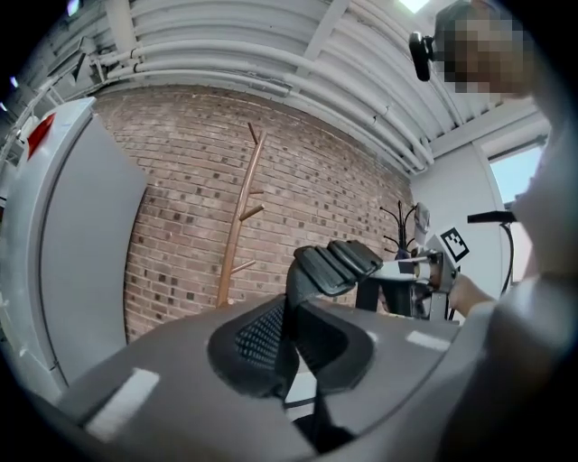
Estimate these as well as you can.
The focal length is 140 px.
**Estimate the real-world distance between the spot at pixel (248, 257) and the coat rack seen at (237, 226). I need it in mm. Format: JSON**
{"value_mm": 351}

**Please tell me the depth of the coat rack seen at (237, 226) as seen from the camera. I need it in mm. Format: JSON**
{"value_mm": 426}

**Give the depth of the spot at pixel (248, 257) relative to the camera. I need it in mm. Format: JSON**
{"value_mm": 732}

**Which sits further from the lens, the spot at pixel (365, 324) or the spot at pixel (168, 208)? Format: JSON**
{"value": "spot at pixel (168, 208)"}

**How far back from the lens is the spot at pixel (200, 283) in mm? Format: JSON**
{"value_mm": 628}

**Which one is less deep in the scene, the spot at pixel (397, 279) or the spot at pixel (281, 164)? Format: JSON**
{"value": "spot at pixel (397, 279)"}

